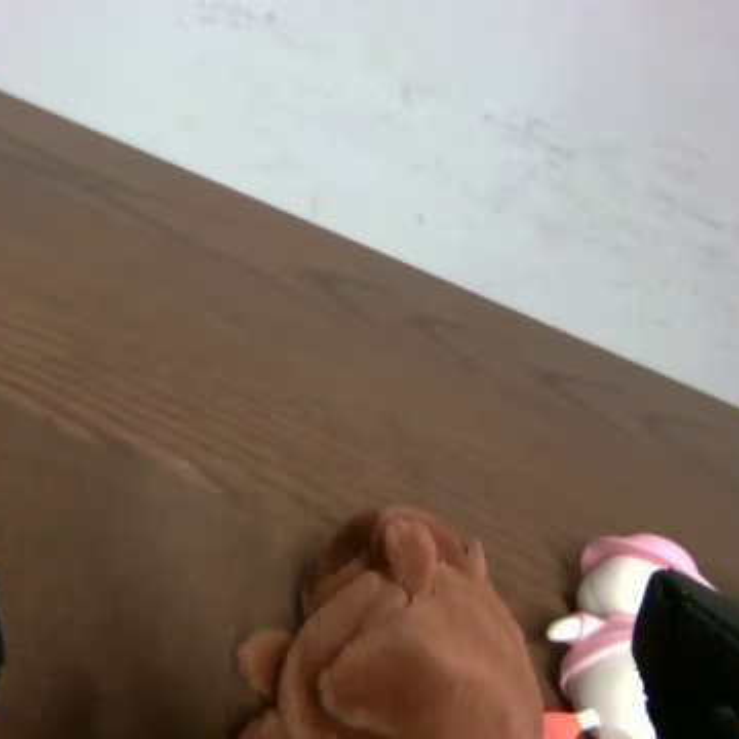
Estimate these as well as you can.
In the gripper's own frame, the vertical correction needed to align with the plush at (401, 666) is 80 mm down.
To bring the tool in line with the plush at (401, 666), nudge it right.
